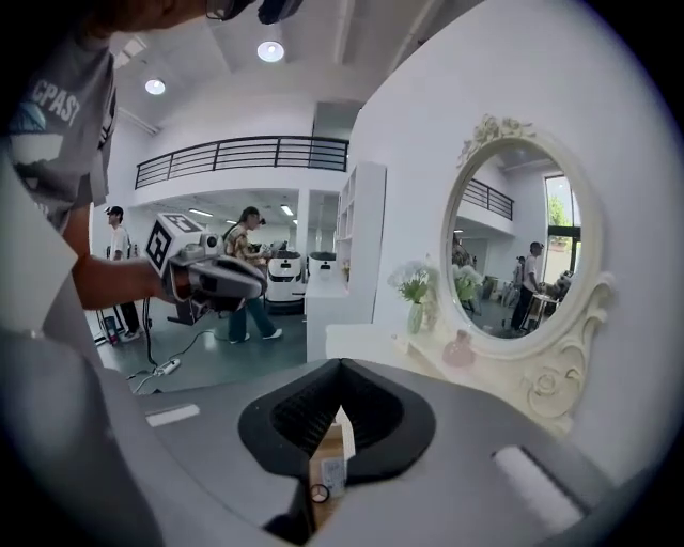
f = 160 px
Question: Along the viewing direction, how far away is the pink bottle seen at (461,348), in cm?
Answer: 39.9 cm.

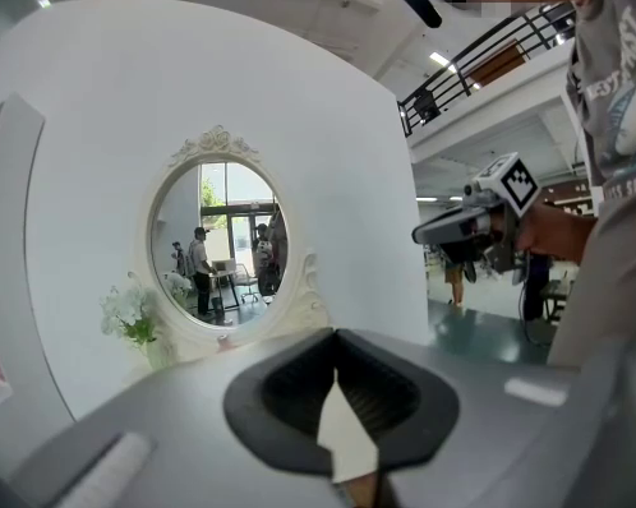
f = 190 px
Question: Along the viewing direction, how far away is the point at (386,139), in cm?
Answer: 82.6 cm.

